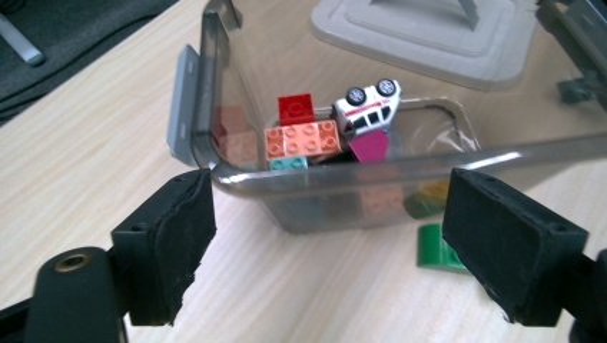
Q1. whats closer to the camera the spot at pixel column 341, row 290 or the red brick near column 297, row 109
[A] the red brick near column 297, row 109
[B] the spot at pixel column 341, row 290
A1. B

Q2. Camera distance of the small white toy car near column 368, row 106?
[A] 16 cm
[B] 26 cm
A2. B

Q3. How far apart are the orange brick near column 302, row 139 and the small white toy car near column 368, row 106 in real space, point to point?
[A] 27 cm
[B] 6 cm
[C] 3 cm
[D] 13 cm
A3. B

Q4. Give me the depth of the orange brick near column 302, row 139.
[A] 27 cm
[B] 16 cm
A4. A

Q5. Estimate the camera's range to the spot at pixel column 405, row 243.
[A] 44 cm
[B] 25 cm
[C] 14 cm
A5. B

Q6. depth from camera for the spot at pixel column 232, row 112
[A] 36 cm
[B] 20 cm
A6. B

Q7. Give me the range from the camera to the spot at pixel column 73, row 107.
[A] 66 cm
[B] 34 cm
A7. B

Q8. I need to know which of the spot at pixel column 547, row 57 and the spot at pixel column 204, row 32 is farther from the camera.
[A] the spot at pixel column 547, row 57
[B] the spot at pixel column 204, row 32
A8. A

